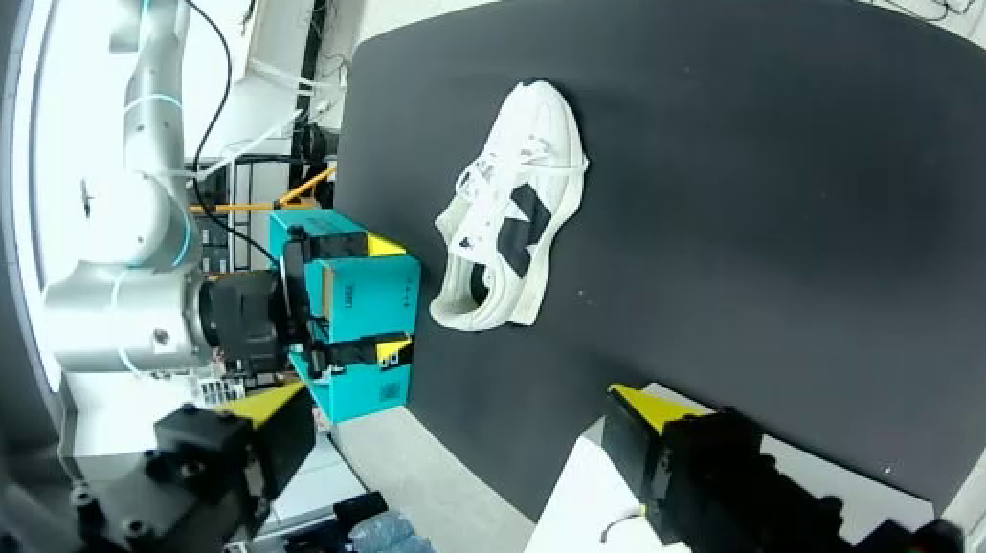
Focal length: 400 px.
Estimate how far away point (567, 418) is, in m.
0.446
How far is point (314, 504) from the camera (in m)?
2.524
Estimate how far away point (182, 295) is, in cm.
28.1
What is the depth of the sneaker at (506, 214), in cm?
43.1
